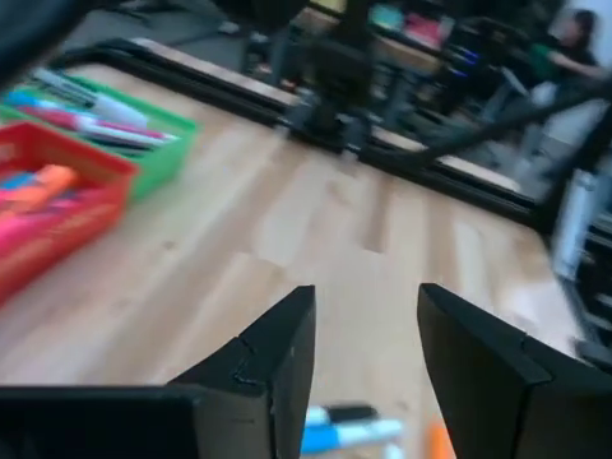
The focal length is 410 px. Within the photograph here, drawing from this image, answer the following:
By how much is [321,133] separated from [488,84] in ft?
8.014

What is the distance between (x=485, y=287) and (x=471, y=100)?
2699 millimetres

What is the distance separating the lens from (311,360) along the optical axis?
3.76 inches

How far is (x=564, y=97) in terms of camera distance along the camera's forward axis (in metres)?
0.512

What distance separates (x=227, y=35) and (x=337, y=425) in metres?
4.326

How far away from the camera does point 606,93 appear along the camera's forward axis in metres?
0.494

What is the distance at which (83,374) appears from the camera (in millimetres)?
256

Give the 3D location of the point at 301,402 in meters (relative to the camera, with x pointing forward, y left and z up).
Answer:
(0.084, 0.001, -0.035)

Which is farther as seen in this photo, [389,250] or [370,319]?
[389,250]

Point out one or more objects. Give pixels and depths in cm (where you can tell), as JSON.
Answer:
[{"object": "red bin", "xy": [10, 209], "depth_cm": 30.8}, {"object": "green bin", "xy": [101, 121]}]

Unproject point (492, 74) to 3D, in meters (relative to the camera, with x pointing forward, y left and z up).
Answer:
(2.578, -1.203, 0.997)

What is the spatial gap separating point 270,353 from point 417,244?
43.6 centimetres

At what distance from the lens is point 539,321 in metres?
0.422

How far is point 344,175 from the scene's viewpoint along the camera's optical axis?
57.9 cm

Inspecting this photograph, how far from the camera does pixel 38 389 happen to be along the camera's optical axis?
0.037 metres

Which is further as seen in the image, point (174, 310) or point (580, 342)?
point (580, 342)

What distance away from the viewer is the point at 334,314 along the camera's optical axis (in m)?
0.353

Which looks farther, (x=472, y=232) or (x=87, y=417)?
(x=472, y=232)
